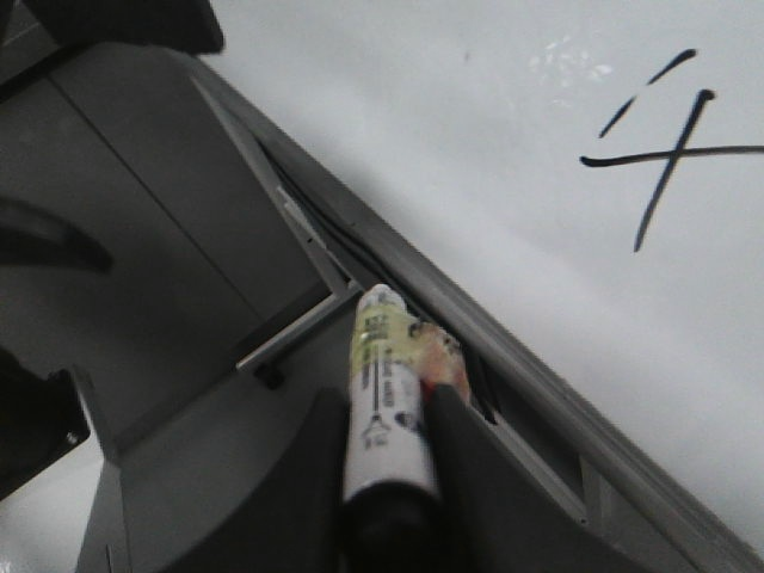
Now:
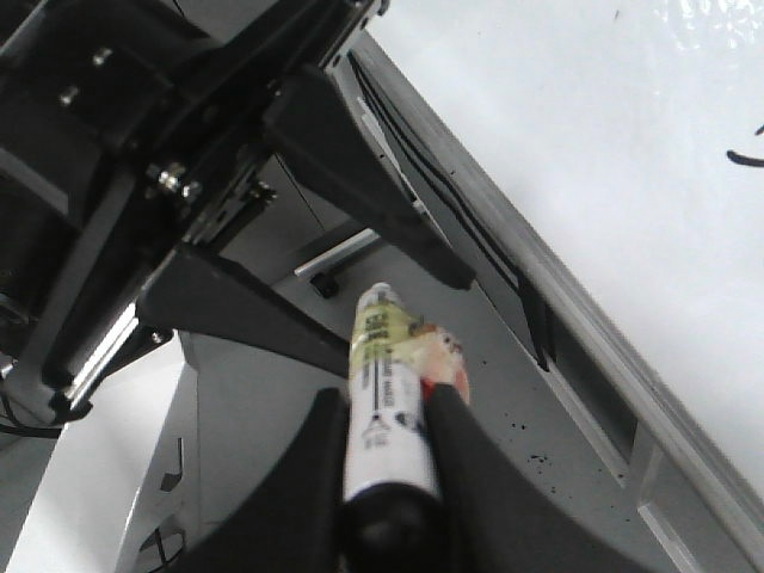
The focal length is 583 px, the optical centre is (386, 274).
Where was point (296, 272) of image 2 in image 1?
[238, 367]
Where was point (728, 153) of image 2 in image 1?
[581, 158]
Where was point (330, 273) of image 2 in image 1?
[273, 364]
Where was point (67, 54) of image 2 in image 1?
out of view
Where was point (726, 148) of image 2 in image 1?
[579, 154]
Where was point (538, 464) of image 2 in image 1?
hidden
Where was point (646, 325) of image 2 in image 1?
[542, 332]
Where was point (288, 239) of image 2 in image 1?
[226, 333]
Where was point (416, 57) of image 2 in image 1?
[308, 124]
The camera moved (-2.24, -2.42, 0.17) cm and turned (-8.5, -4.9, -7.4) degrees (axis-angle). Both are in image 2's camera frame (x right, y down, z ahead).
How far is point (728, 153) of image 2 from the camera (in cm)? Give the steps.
Match in image 1: (581, 158)
Lens distortion: small
With the camera's turn undone = (581, 158) rotated by (8.5, 4.9, 7.4) degrees = (668, 91)
Shift in y = 91 − 153 = -62 px
Pixels from centre = 91 − 274 = -183 px
Depth = (focal length × move down − pixels from centre × move ahead) ÷ shift = (583 × (-2.42) − (-183) × 0.17) ÷ (-62) = (-1410.86 − (-31.11)) ÷ (-62) = -1379.75 ÷ (-62) = 22.3 cm
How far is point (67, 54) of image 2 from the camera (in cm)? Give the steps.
Match in image 1: out of view, so can't triangulate
Depth ≈ 13.9 cm
